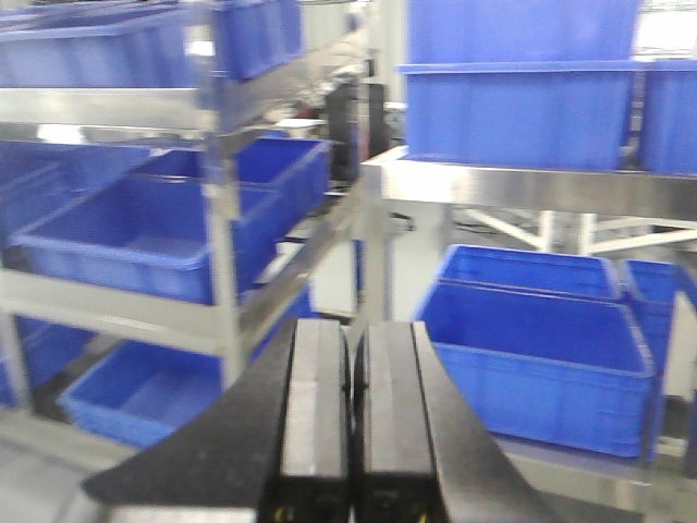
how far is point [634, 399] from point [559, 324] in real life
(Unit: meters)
approx. 0.34 metres
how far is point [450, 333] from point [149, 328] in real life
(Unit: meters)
approx. 0.70 metres
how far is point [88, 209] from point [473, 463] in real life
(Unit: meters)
approx. 1.40 metres
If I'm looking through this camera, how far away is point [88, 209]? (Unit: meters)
approx. 1.33 metres
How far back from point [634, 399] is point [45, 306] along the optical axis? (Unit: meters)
approx. 0.32 metres
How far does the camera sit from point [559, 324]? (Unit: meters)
approx. 1.26 metres
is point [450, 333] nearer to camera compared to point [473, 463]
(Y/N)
N
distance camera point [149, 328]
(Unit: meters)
approx. 1.14 metres
